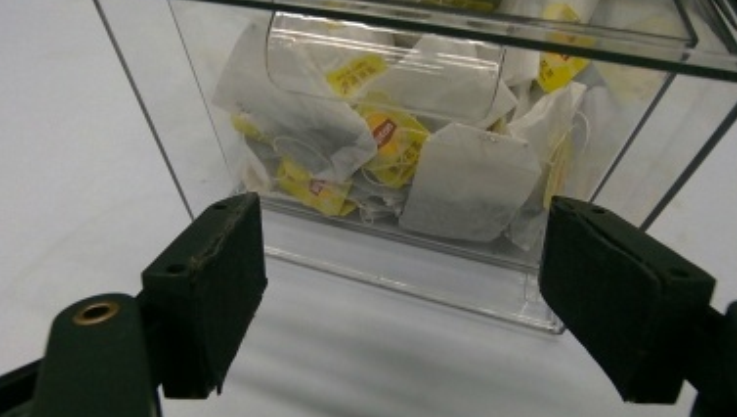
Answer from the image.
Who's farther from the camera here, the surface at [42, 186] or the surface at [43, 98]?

surface at [43, 98]

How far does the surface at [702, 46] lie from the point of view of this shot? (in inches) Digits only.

3.6

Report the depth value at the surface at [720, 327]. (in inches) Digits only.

2.6

